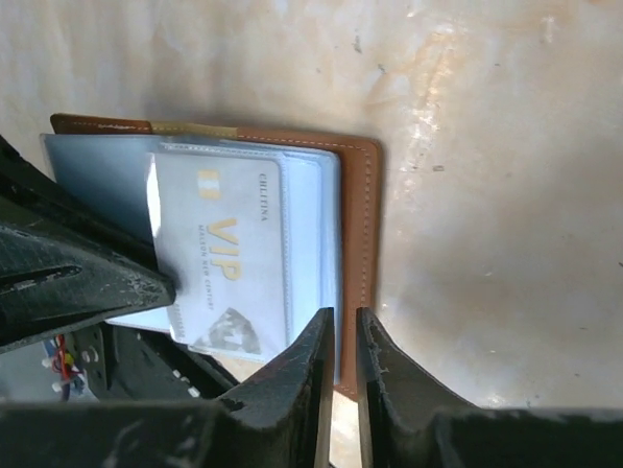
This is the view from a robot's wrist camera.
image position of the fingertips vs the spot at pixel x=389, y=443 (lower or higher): higher
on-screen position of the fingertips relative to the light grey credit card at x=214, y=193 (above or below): below
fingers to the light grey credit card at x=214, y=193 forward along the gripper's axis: 1.8 in
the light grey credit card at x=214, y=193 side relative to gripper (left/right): left
